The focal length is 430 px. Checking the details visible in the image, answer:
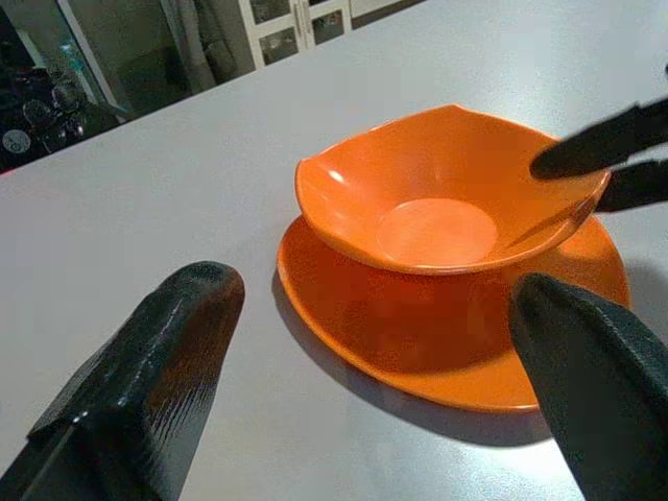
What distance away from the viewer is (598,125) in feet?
0.715

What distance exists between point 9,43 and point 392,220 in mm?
975

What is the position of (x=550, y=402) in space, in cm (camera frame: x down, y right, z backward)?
(3.1, 4.2, -8.6)

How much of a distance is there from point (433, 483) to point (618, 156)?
18.1 centimetres

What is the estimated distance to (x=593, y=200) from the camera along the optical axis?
22.2 centimetres

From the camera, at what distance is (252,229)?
33.1 centimetres

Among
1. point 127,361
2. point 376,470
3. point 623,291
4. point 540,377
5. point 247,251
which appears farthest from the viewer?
point 247,251

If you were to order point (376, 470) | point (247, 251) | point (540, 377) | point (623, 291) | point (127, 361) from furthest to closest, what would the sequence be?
point (247, 251) → point (623, 291) → point (376, 470) → point (540, 377) → point (127, 361)

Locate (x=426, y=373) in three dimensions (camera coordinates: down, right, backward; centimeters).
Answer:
(6.3, 4.3, -21.4)

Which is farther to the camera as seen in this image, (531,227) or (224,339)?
(531,227)

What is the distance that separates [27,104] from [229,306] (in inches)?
35.68

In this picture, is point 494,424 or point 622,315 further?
point 494,424

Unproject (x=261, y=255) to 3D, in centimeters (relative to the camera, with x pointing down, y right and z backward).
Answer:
(0.5, -5.7, -30.4)

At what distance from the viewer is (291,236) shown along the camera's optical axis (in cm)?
30.3

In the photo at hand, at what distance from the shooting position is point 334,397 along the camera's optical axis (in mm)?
215

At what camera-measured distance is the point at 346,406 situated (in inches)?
8.28

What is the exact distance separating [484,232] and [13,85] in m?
0.890

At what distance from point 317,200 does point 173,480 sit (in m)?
0.225

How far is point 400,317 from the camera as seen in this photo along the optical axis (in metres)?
0.242

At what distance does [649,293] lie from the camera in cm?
23.0

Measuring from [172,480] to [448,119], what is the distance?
0.310m

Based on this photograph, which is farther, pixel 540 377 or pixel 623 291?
pixel 623 291

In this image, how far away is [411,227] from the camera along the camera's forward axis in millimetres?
298
